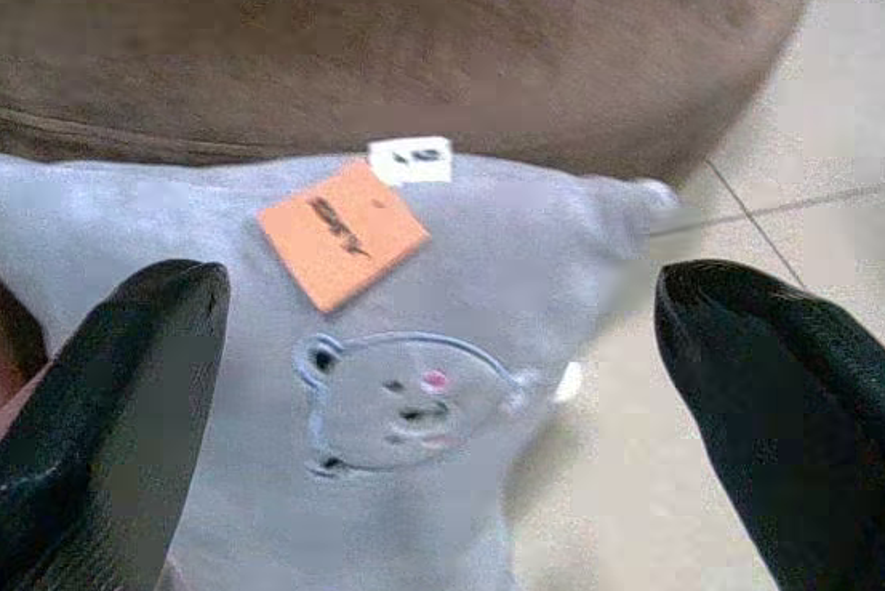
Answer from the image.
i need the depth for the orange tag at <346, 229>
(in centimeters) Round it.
Approx. 23 cm.
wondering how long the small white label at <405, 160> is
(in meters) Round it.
Approx. 0.03 m.
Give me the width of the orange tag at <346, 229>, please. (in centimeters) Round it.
Approx. 5 cm.
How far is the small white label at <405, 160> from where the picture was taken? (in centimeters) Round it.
Approx. 24 cm.
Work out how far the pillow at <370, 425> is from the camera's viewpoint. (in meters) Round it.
Approx. 0.26 m.
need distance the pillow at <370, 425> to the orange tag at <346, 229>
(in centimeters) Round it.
Approx. 8 cm.
